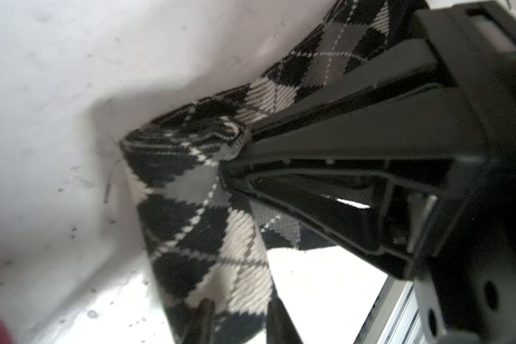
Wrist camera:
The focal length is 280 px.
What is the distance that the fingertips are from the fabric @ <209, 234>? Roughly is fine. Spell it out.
One inch
